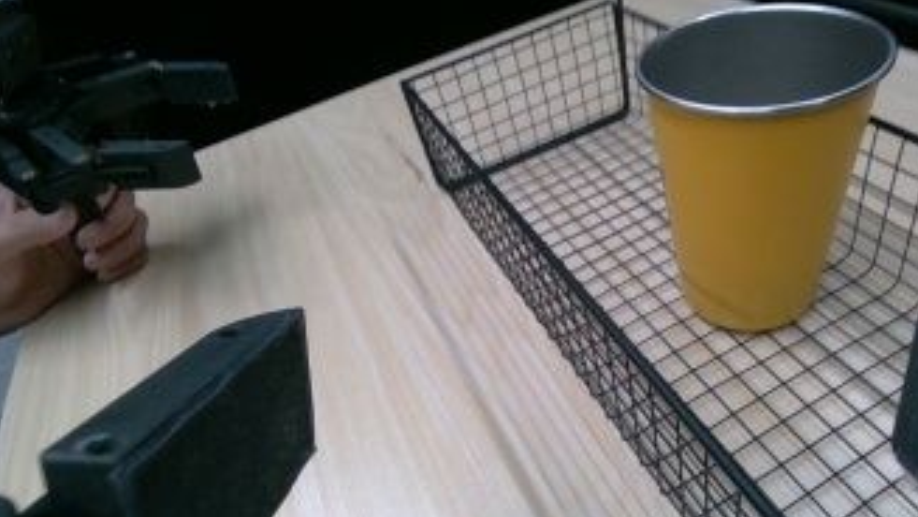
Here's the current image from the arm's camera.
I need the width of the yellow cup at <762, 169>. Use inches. around 2.8 inches
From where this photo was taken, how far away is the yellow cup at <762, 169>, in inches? around 7.8 inches
